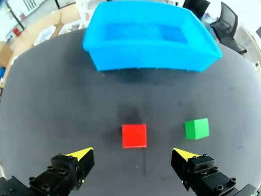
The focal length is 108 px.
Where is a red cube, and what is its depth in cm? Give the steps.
Pixel: (134, 135)
Edge pixels: (121, 136), (147, 136)
Size in pixels = 147 − 121 = 26 px
Real size ≈ 3.2 cm
Distance from the camera = focal length × real size / size in pixels = 108 × 3.2 / 26 = 13.3 cm
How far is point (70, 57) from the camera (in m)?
0.184
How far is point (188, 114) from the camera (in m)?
0.173
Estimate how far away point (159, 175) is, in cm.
15.0
